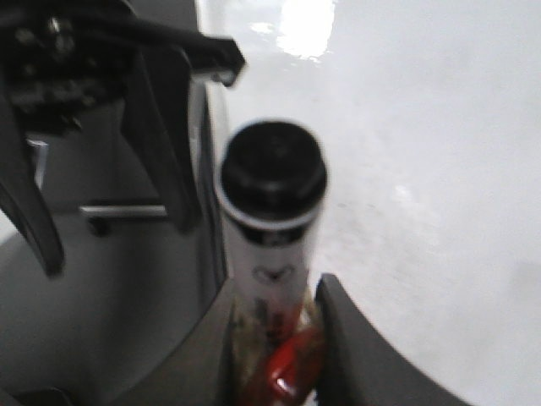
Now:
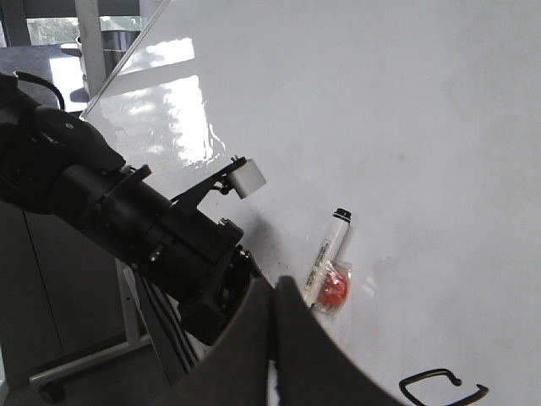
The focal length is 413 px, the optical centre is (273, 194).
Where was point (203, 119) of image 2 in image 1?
out of view
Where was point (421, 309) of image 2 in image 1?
out of view
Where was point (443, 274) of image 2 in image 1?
out of view
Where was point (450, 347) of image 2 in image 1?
out of view
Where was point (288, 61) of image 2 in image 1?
out of view
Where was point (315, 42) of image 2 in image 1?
out of view
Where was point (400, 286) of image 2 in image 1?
out of view
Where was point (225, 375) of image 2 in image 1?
on the gripper
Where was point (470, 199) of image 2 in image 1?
out of view
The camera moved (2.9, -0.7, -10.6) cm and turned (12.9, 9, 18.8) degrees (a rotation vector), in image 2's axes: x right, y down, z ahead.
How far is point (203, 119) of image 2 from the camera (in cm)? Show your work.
Match in image 1: out of view, so can't triangulate
Depth ≈ 55.8 cm
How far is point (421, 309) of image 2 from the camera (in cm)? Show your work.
Match in image 1: out of view, so can't triangulate
Depth ≈ 29.2 cm
